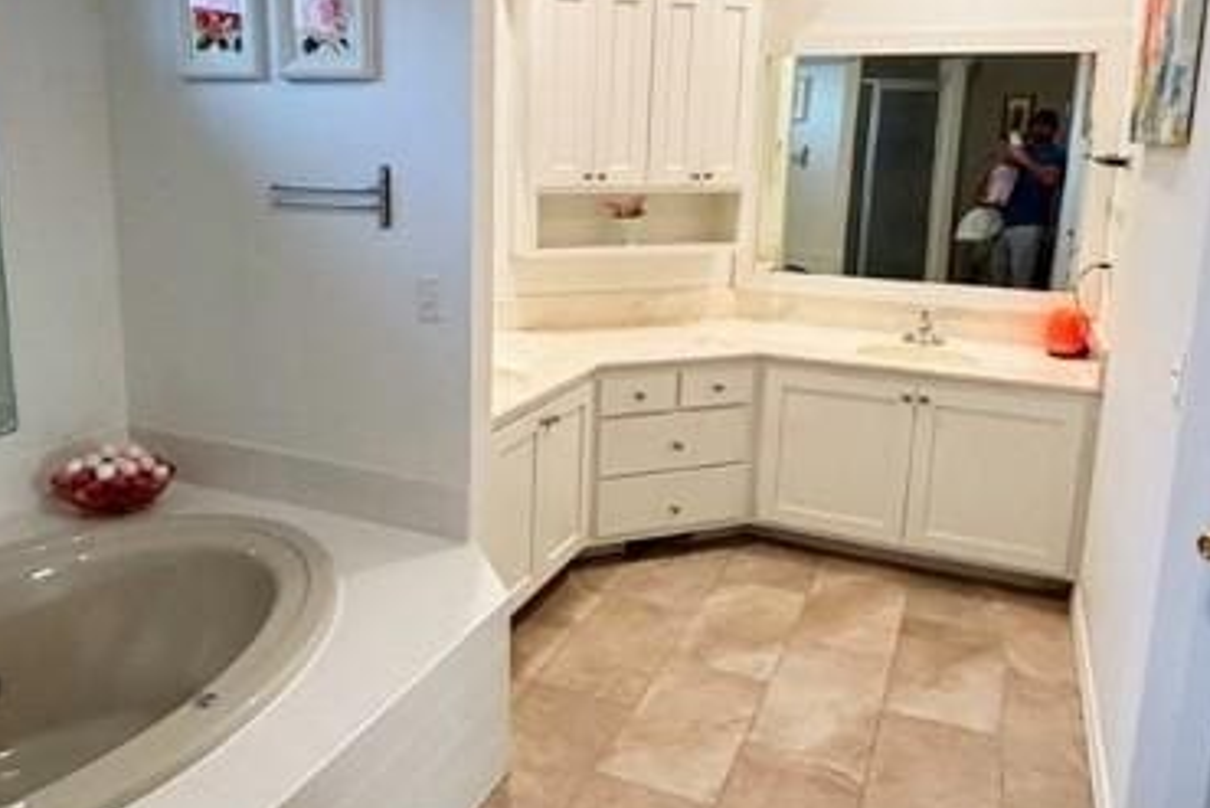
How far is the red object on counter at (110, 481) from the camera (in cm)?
259.8
